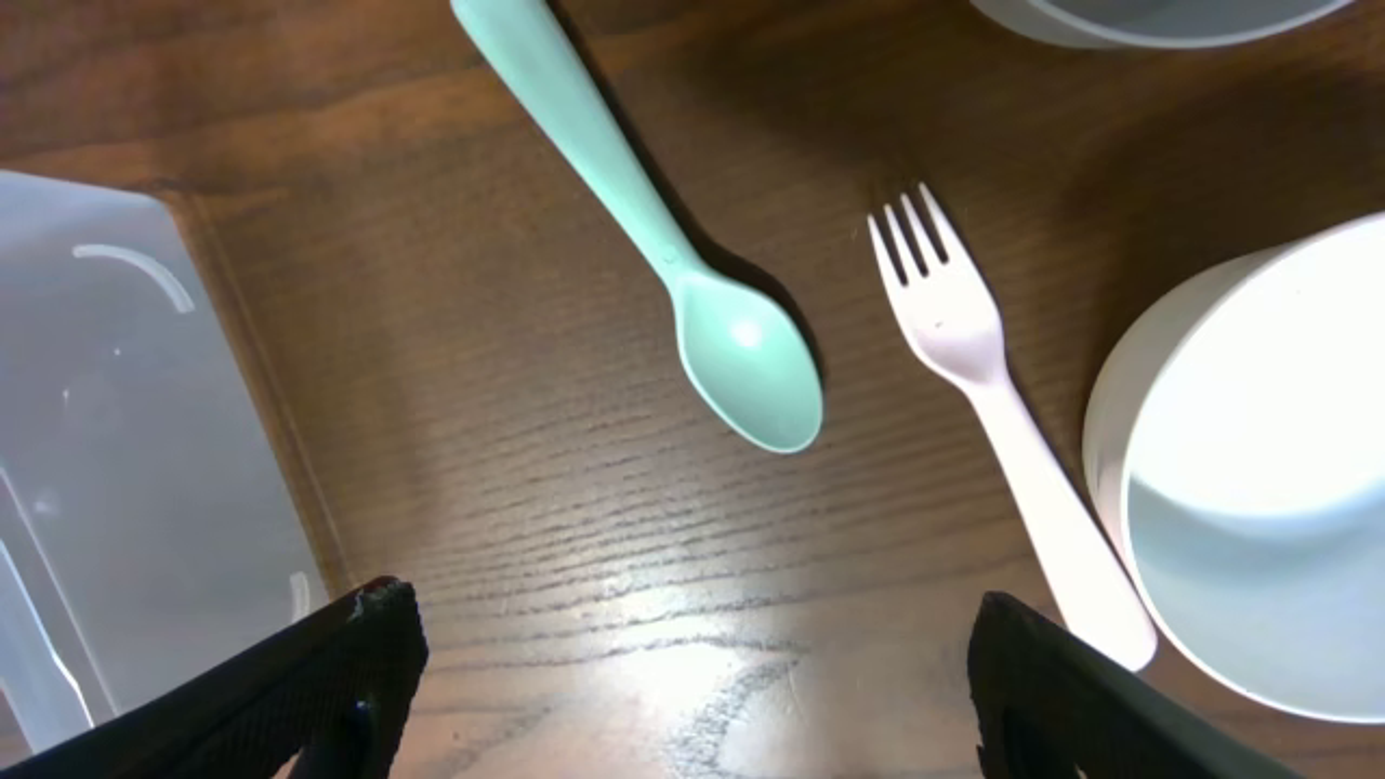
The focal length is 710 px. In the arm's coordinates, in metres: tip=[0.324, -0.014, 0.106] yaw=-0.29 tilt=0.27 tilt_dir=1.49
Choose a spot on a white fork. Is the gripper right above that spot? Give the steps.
White fork: pixel (940, 295)
Spot straight below the gripper: (710, 437)
Gap right in the picture: about 0.064 m
Gap up in the picture: about 0.043 m
Picture right, in the arm's axes = (cos(yaw), sin(yaw)) = (cos(-0.29), sin(-0.29)) = (0.958, -0.286)
Picture up, in the arm's axes = (-sin(yaw), cos(yaw)) = (0.286, 0.958)
Move = gap right * picture right + gap up * picture up = 0.064 * (0.958, -0.286) + 0.043 * (0.286, 0.958) = (0.074, 0.023) m
New position = tip + move = (0.324, -0.014) + (0.074, 0.023) = (0.398, 0.009) m
Length of the move = sqrt(0.074^2 + 0.023^2) = 0.077 m
Lined up (within 0.02 m)? 0.077 >= 0.02, so no
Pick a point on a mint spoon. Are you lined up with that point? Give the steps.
Mint spoon: pixel (747, 358)
Spot straight below the gripper: (710, 437)
Gap right in the picture: about 0.010 m
Gap up in the picture: about 0.025 m
Picture right, in the arm's axes = (cos(yaw), sin(yaw)) = (cos(-0.29), sin(-0.29)) = (0.958, -0.286)
Picture up, in the arm's axes = (-sin(yaw), cos(yaw)) = (0.286, 0.958)
Move = gap right * picture right + gap up * picture up = 0.010 * (0.958, -0.286) + 0.025 * (0.286, 0.958) = (0.017, 0.021) m
New position = tip + move = (0.324, -0.014) + (0.017, 0.021) = (0.341, 0.007) m
Length of the move = sqrt(0.017^2 + 0.021^2) = 0.027 m
Lined up (within 0.02 m)? 0.027 >= 0.02, so no
